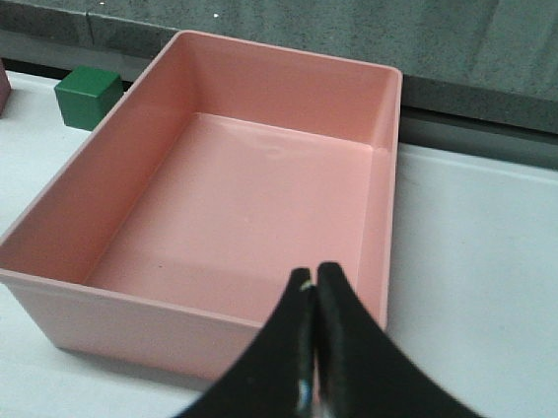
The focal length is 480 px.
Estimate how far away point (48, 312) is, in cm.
31.4
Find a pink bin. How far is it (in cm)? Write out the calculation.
Position in the image: (55, 205)
Endpoints: (52, 181), (390, 242)
Size in the image = √((390 − 52)² + (242 − 181)²) = 343 px
Real size ≈ 24.0 cm
Distance from the camera = focal length × real size / size in the image = 480 × 24.0 / 343 = 33.6 cm
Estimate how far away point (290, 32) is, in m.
0.561
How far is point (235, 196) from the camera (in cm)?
48.3
